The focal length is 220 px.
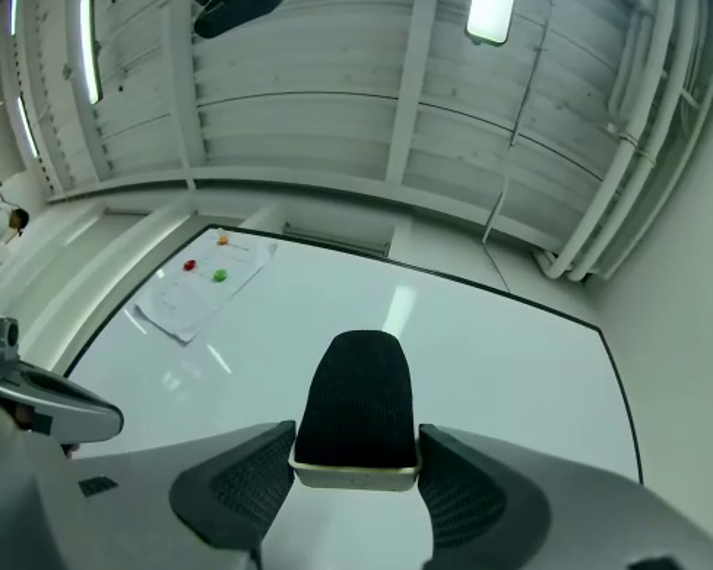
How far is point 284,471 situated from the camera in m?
0.077

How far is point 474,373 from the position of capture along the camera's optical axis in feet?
1.037

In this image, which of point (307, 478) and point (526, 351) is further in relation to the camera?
point (526, 351)

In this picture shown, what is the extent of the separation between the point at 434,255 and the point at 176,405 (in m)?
1.230

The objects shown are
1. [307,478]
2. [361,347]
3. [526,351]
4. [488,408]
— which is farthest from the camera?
[526,351]

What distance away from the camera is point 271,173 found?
1.457m

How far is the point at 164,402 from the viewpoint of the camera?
0.227m

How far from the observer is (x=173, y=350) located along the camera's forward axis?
0.954 feet

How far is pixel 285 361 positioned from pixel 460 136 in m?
1.574

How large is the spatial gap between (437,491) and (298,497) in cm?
20.3

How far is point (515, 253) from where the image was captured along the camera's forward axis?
137.4cm

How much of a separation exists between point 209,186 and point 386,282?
1.988 metres

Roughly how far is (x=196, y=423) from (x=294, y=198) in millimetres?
1534

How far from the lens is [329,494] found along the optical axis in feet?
0.587

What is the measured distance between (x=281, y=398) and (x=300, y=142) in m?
1.702

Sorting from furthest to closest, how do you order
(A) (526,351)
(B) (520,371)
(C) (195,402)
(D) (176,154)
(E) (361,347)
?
(D) (176,154) → (A) (526,351) → (B) (520,371) → (C) (195,402) → (E) (361,347)

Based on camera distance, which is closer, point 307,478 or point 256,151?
point 307,478

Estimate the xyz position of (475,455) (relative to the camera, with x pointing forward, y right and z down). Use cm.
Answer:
(5.9, 4.3, 5.9)

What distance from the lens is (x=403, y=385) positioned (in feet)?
0.338

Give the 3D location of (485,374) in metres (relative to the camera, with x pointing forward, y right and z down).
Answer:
(0.315, 0.215, 0.144)

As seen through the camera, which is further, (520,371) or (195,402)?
(520,371)

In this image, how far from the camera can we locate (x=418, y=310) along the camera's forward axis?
16.09 inches

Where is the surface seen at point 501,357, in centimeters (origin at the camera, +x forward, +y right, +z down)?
(34.5, 26.6, 12.6)
